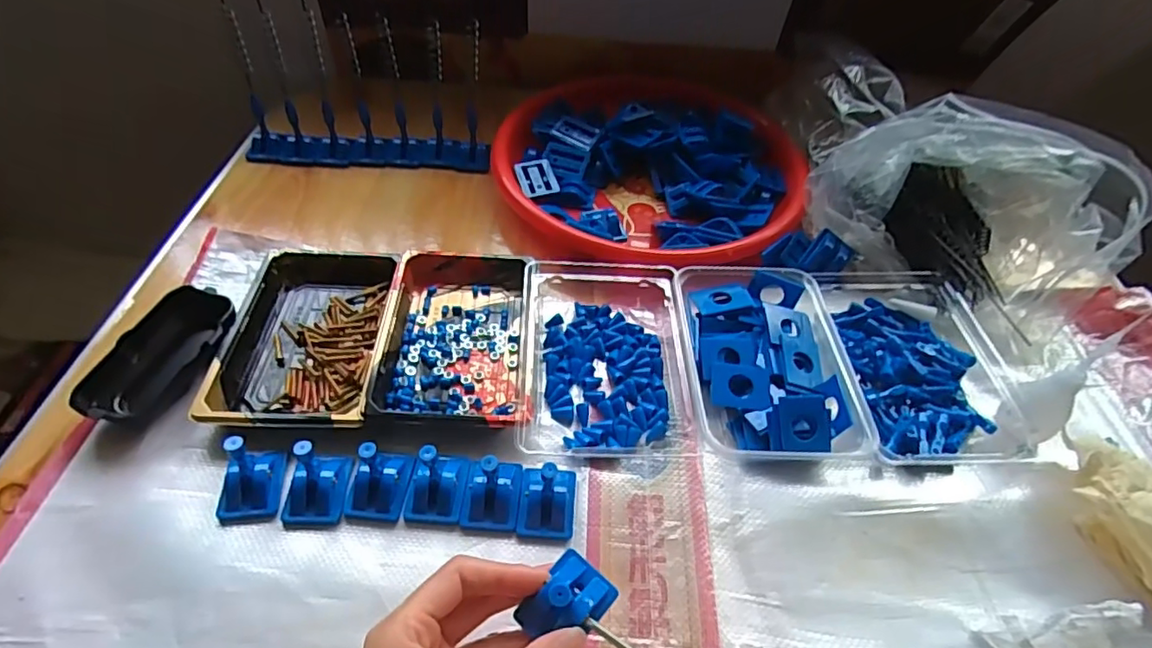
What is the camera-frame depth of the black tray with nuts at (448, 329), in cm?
44.3
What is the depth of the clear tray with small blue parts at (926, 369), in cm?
45.0
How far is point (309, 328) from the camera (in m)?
0.422
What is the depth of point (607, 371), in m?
0.425
